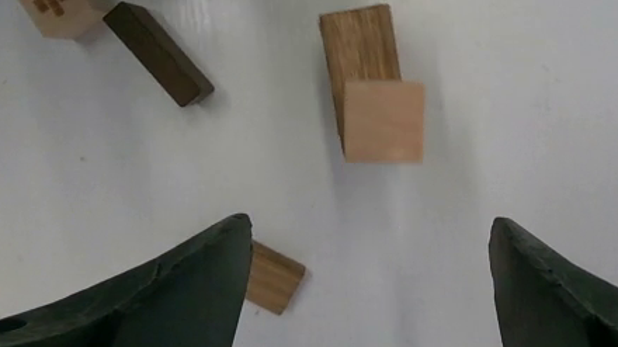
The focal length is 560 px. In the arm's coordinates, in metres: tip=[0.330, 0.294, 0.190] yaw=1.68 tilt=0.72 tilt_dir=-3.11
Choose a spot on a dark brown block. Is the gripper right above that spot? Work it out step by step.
Dark brown block: pixel (132, 23)
Spot straight below the gripper: (363, 143)
Error right in the image: about -0.116 m
Error up in the image: about 0.066 m
Image right, in the arm's axes = (cos(yaw), sin(yaw)) = (cos(1.68), sin(1.68)) = (-0.109, 0.994)
Image up, in the arm's axes = (-sin(yaw), cos(yaw)) = (-0.994, -0.109)
Move = error right * image right + error up * image up = -0.116 * (-0.109, 0.994) + 0.066 * (-0.994, -0.109) = (-0.053, -0.122) m
New position = tip + move = (0.330, 0.294) + (-0.053, -0.122) = (0.277, 0.172) m
Length of the move = sqrt((-0.053)^2 + (-0.122)^2) = 0.133 m
Lined up (within 0.02 m)? 0.133 >= 0.02, so no
